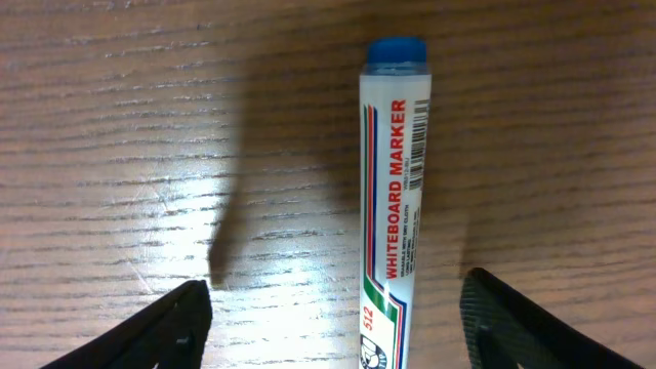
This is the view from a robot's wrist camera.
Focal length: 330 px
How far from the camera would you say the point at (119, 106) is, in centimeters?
8.7 centimeters
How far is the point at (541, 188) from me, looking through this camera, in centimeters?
9.3 centimeters
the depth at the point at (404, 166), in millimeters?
75 millimeters
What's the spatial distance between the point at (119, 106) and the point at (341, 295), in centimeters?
8.4 centimeters
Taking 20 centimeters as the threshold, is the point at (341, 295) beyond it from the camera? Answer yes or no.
no
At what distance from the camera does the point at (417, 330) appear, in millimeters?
110 millimeters
